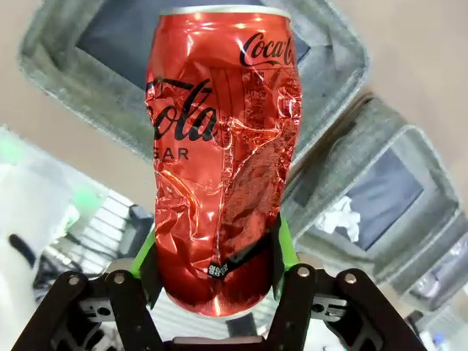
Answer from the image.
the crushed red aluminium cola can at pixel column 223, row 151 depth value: 0.098 m.
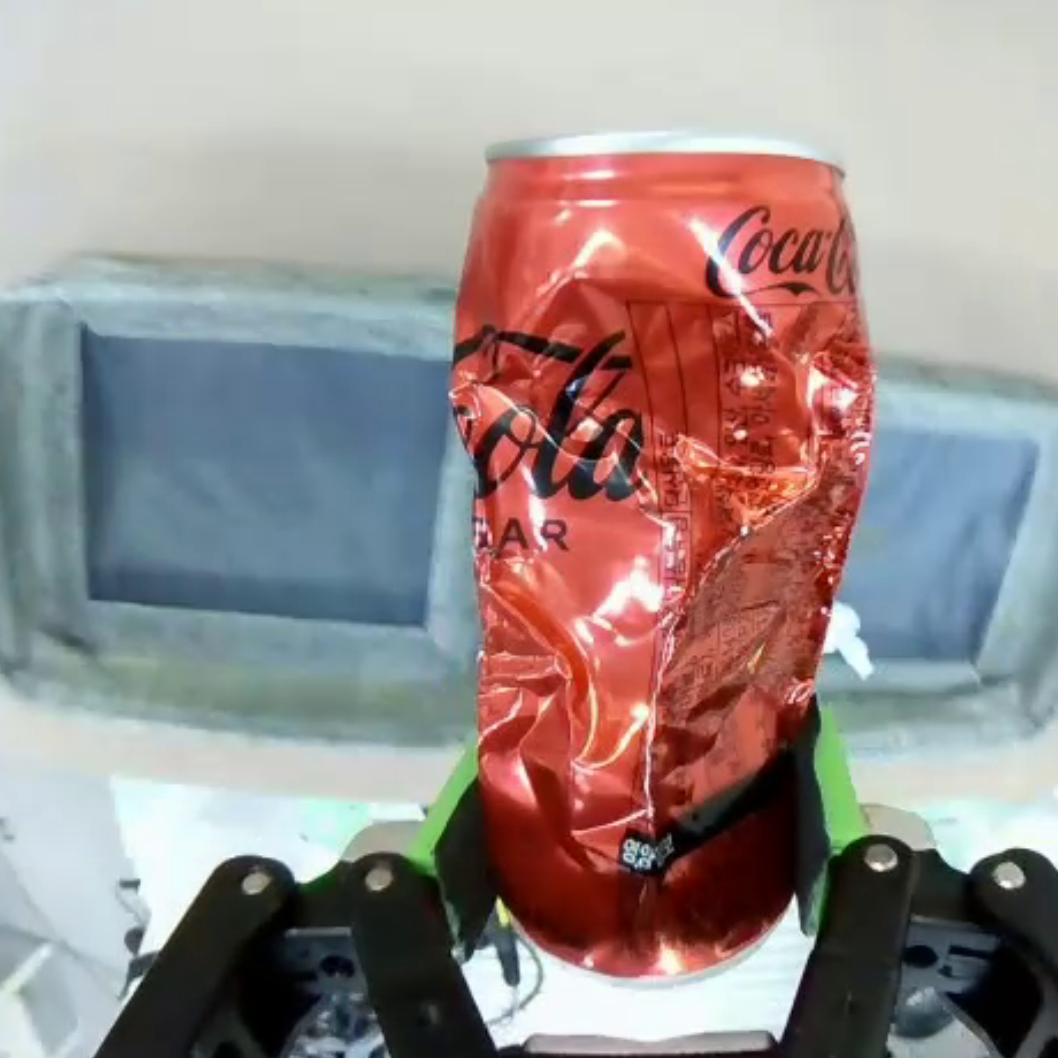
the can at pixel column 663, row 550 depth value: 0.101 m.
